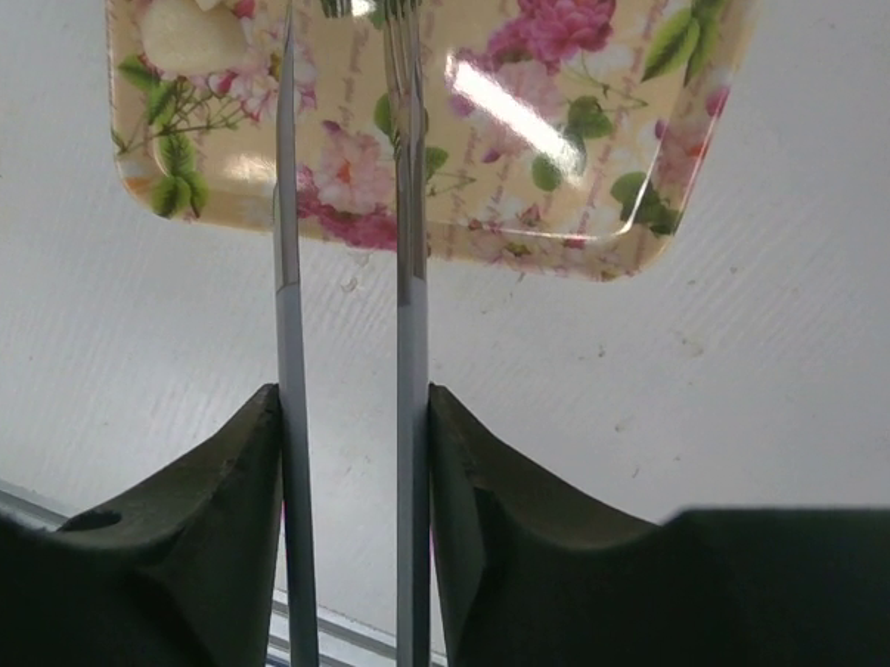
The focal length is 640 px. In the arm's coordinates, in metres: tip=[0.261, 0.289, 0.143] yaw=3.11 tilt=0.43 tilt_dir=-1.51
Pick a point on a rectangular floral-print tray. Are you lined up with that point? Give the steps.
Rectangular floral-print tray: pixel (580, 58)
Spot straight below the gripper: (371, 244)
Error right in the image ≈ 0.074 m
Error up in the image ≈ 0.066 m
Image right, in the arm's axes = (cos(yaw), sin(yaw)) = (cos(3.11), sin(3.11)) = (-1.000, 0.032)
Image up, in the arm's axes = (-sin(yaw), cos(yaw)) = (-0.032, -1.000)
Move = error right * image right + error up * image up = 0.074 * (-1.000, 0.032) + 0.066 * (-0.032, -1.000) = (-0.076, -0.064) m
Target = tip + move = (0.261, 0.289) + (-0.076, -0.064) = (0.185, 0.225) m
Length of the move = sqrt((-0.076)^2 + (-0.064)^2) = 0.099 m
Lined up (within 0.02 m)? 0.099 >= 0.02, so no
